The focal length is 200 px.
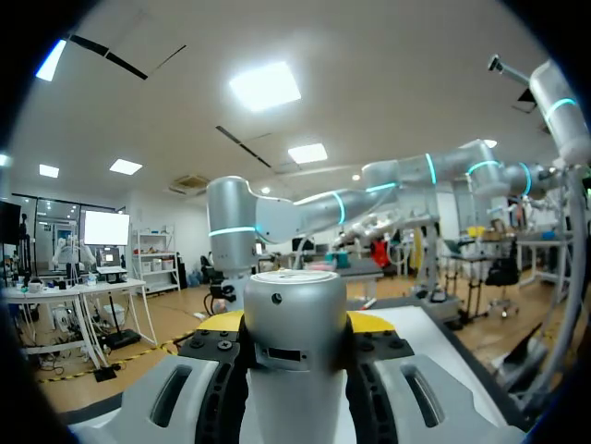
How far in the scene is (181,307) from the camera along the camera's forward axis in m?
2.864

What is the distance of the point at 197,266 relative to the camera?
16.580 feet

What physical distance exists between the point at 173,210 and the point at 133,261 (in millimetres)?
1833

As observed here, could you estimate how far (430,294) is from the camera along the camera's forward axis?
177.3 cm

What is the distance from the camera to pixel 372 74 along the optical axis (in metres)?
1.474

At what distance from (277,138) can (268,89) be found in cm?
118.9

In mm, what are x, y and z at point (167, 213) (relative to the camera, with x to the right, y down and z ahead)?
(-3552, -418, 4377)

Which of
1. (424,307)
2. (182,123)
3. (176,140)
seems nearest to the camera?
(424,307)

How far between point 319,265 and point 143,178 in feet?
13.454

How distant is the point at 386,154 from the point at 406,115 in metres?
1.361

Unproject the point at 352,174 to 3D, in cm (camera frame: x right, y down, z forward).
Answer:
(121.5, -126.7, 433.4)

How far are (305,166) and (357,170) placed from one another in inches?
46.71

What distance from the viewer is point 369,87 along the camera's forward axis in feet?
5.533

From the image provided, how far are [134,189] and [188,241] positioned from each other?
86.26 inches

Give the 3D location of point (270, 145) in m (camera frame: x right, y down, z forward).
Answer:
(-0.490, -1.355, 2.972)

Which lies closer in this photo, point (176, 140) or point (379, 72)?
point (379, 72)

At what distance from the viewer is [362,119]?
235.3 centimetres

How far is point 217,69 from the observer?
127.2 centimetres

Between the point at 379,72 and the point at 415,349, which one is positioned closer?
the point at 415,349

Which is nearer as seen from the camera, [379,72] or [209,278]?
[379,72]

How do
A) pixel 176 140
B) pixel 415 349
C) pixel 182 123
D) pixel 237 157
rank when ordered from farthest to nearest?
pixel 237 157, pixel 176 140, pixel 182 123, pixel 415 349

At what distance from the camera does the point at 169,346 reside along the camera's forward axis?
148.9cm

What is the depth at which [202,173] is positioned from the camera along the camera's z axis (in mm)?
3594
